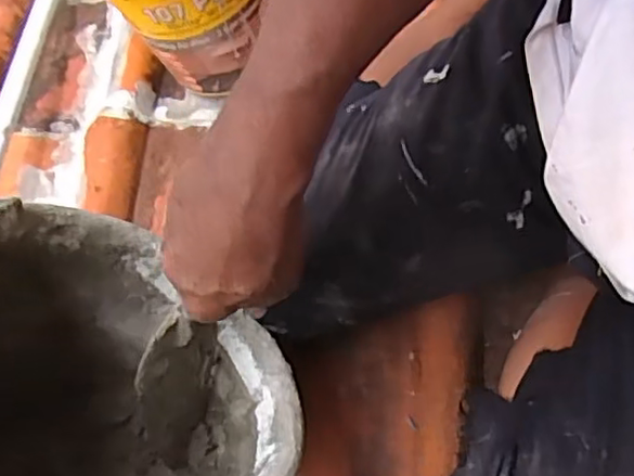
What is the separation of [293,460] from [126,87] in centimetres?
52.6

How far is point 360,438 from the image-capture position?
60.5cm

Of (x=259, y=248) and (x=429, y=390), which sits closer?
(x=259, y=248)

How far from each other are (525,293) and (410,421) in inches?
6.88

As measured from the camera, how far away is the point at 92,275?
0.555 meters

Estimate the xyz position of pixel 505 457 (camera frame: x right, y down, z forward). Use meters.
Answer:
(0.130, 0.151, 0.442)

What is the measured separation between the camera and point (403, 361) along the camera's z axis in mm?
626

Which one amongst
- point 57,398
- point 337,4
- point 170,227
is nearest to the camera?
point 337,4

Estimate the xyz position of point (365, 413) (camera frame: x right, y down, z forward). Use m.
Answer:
(0.047, 0.164, 0.613)

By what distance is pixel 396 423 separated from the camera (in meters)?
0.605

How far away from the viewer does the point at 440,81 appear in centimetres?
47.0

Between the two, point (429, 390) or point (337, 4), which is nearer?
point (337, 4)

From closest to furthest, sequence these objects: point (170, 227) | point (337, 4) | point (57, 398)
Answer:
point (337, 4) → point (170, 227) → point (57, 398)

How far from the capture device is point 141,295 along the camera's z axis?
1.864ft

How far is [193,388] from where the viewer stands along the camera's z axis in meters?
0.532

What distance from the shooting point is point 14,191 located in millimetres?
812

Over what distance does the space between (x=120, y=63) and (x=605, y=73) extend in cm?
64.3

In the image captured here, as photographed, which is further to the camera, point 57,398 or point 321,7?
point 57,398

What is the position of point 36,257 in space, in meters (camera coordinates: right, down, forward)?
(-0.206, 0.017, 0.532)

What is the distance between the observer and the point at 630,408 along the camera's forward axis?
40.9 centimetres

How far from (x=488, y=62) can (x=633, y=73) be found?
144 mm

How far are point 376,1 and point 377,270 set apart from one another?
211 millimetres

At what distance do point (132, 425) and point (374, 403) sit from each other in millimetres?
210
